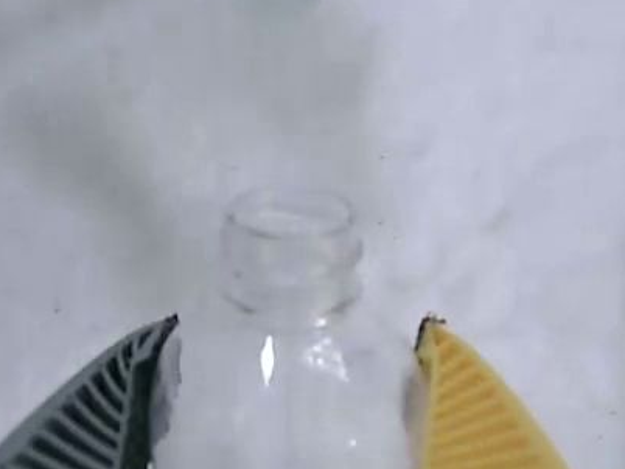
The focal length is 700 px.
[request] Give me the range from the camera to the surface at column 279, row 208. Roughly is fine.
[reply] ~14 cm
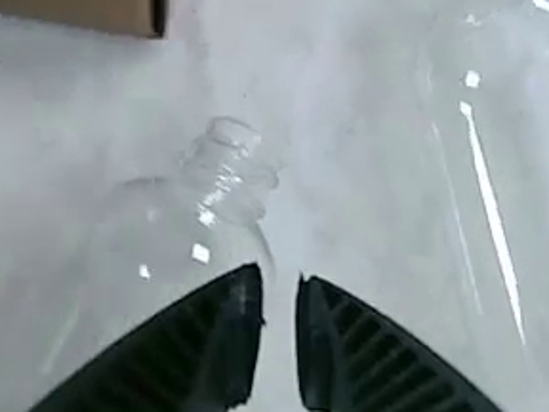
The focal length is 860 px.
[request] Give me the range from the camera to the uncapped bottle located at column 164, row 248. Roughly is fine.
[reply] ~19 cm
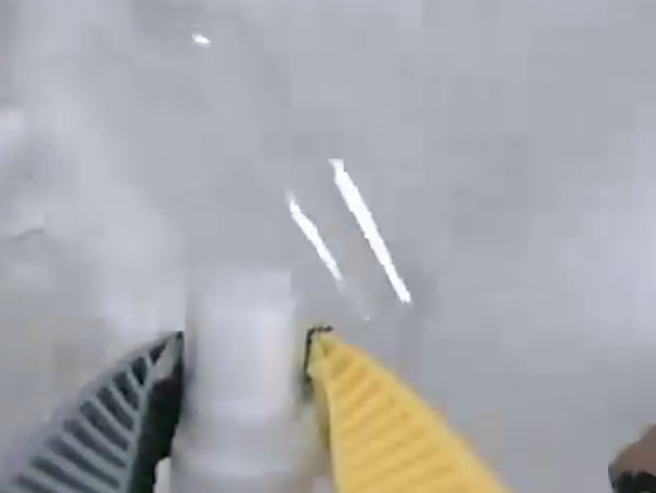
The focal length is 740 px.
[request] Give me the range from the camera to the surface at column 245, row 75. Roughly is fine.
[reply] ~20 cm
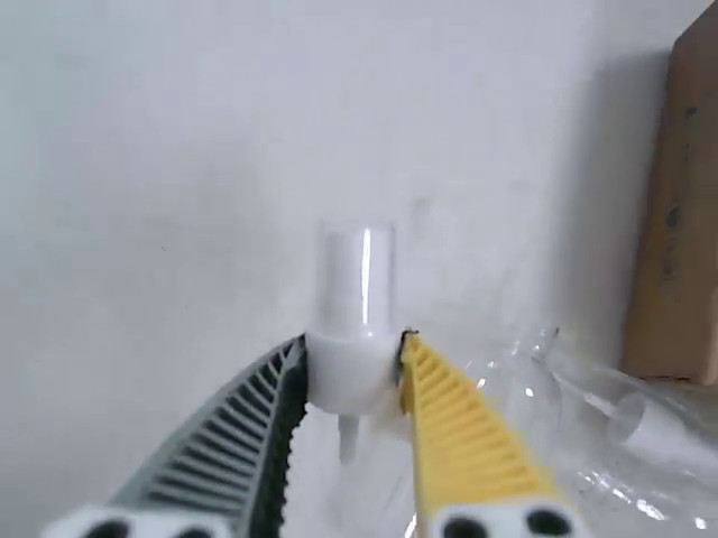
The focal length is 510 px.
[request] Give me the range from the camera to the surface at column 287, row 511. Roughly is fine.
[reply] ~20 cm
